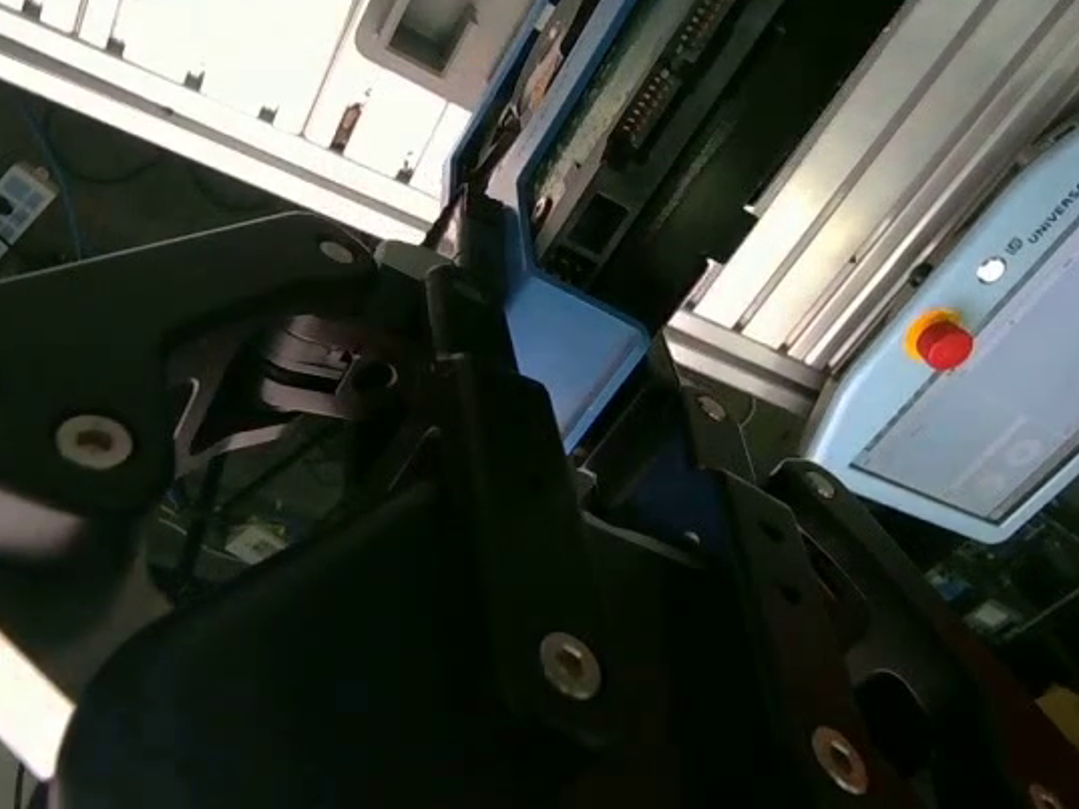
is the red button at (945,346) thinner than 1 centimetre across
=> no
